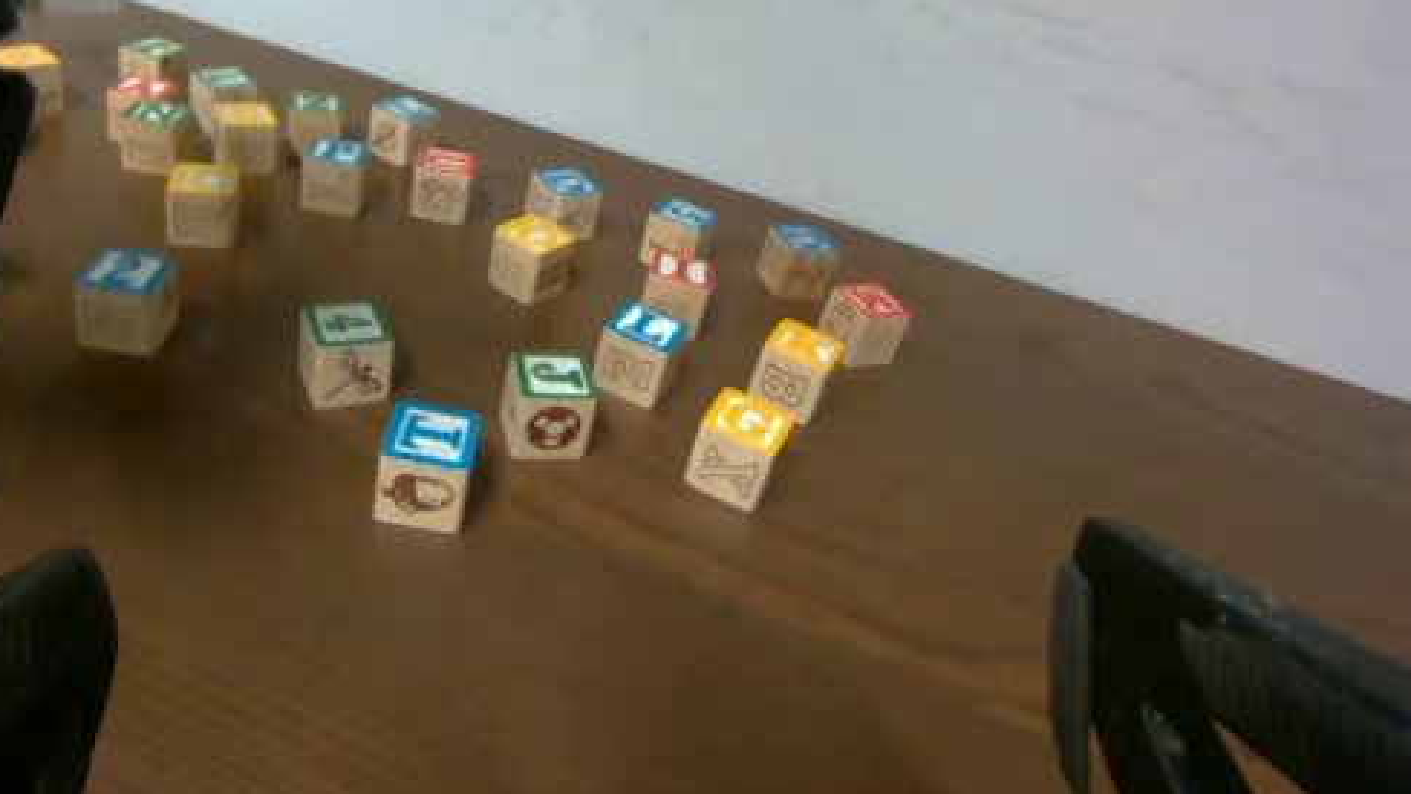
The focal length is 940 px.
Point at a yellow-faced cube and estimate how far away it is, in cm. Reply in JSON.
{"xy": [743, 431], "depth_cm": 35.7}
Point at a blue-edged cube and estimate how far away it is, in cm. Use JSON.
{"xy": [428, 446], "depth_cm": 31.5}
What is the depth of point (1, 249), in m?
0.415
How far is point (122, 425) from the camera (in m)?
0.340
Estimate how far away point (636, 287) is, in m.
0.497
